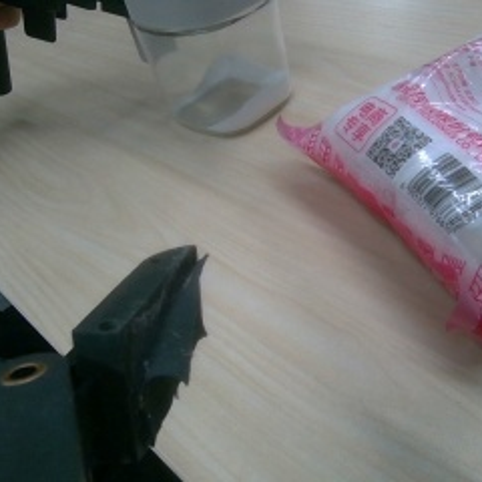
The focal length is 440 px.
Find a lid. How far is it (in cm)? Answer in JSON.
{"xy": [183, 23], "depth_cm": 22.7}
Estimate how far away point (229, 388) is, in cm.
16.3
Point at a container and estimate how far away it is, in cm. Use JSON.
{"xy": [209, 41], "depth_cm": 23.8}
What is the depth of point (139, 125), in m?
0.305
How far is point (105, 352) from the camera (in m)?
0.063
